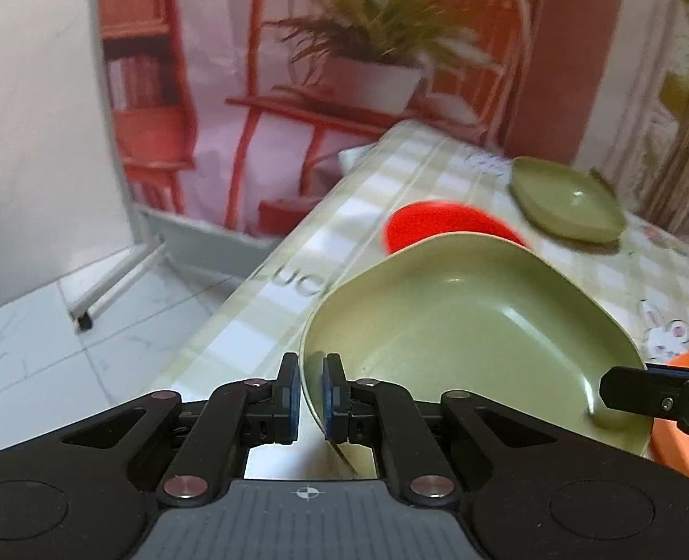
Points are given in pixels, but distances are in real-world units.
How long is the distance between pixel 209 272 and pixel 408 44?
734mm

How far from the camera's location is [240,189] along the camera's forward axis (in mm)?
697

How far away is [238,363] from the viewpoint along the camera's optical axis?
0.794ft

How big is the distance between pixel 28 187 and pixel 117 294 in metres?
0.35

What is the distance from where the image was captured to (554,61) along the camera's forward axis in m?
0.43

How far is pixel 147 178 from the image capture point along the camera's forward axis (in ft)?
2.52

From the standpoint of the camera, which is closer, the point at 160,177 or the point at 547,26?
the point at 547,26

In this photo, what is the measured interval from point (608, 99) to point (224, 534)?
599 millimetres

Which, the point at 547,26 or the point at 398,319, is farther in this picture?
the point at 547,26

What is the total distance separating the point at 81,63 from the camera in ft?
2.19

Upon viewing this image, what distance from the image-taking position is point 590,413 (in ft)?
0.56

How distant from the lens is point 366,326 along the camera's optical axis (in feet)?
0.64

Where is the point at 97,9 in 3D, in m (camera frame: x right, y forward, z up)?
(-0.422, 0.520, 0.475)

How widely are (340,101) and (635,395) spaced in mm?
564

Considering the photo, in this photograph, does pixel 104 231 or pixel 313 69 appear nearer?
pixel 313 69

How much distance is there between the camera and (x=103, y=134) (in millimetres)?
810

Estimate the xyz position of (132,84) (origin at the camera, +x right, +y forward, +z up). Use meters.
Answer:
(-0.373, 0.618, 0.351)
